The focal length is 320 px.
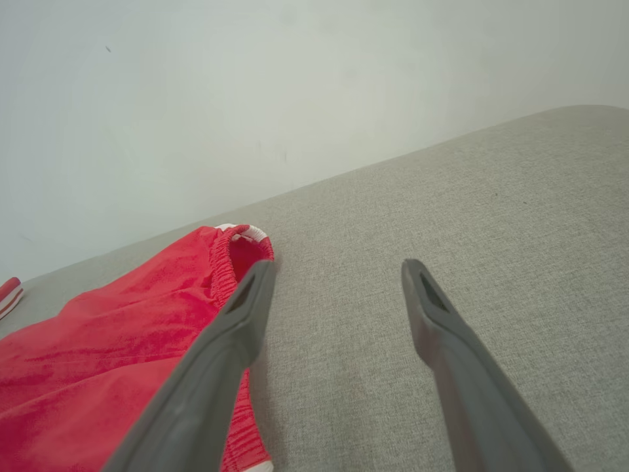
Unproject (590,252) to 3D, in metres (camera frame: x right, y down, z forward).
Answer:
(0.169, 0.010, 0.177)

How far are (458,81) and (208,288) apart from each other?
478 mm

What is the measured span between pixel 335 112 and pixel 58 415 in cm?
48.0

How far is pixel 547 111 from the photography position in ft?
1.275

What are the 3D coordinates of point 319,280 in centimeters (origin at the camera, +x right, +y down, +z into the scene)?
(0.4, 3.4, 24.1)

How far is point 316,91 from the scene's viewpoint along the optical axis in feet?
1.643

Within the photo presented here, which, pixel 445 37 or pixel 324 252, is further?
pixel 445 37

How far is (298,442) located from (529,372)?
119 mm

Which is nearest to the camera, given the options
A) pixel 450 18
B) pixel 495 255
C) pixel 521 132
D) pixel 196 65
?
pixel 495 255

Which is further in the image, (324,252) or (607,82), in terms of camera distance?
(607,82)

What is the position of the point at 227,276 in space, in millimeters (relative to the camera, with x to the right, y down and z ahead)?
(-58, 28, 223)

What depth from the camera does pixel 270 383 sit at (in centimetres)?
19.0

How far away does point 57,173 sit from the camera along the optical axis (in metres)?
0.592

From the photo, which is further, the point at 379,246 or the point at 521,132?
the point at 521,132

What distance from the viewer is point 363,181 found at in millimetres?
361

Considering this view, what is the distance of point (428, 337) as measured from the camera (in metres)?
0.079

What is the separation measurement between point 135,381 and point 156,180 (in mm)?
477

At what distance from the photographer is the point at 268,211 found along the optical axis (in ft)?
1.254

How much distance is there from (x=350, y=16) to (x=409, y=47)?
0.097 m

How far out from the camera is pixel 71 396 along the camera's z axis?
0.640 ft

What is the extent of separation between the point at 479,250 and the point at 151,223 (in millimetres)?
605

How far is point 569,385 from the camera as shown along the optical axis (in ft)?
0.434

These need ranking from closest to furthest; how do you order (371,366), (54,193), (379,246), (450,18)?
(371,366)
(379,246)
(450,18)
(54,193)
